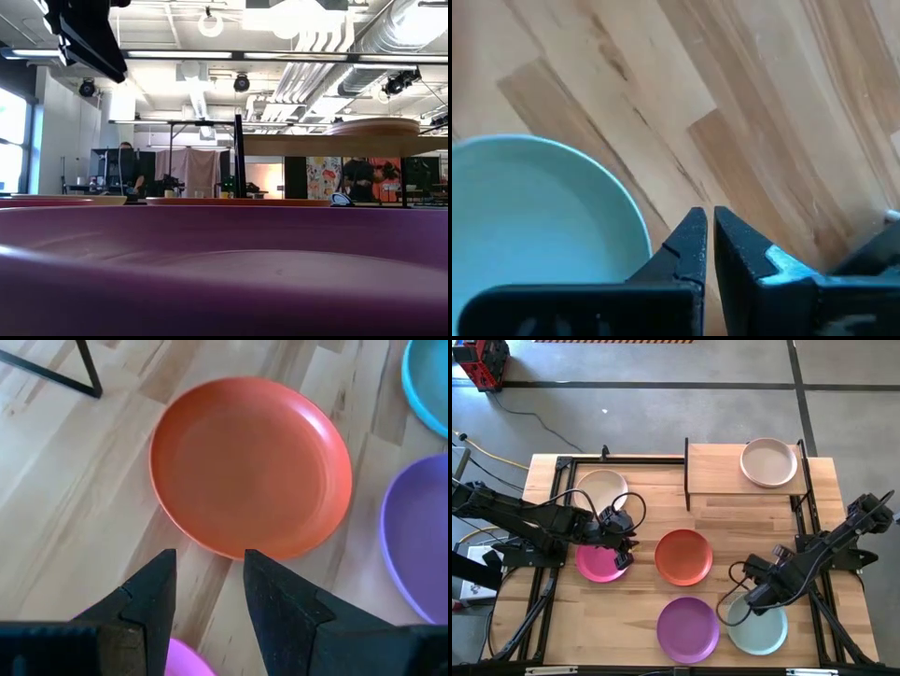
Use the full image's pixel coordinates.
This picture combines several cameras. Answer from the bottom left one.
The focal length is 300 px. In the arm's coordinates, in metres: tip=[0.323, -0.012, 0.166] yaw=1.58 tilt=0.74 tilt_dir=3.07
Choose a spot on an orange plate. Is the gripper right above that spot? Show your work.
Orange plate: at (249, 466)
Where the gripper would land: (184, 605)
Error right in the image: about 0.067 m
Error up in the image: about 0.138 m
Image right, in the arm's axes = (cos(yaw), sin(yaw)) = (cos(1.58), sin(1.58)) = (-0.009, 1.000)
Image up, in the arm's axes = (-sin(yaw), cos(yaw)) = (-1.000, -0.009)
Move = error right * image right + error up * image up = 0.067 * (-0.009, 1.000) + 0.138 * (-1.000, -0.009) = (-0.139, 0.066) m
New position = tip + move = (0.323, -0.012) + (-0.139, 0.066) = (0.184, 0.054) m
Length of the move = sqrt((-0.139)^2 + 0.066^2) = 0.154 m
Lined up (within 0.02 m)? 0.154 >= 0.02, so no
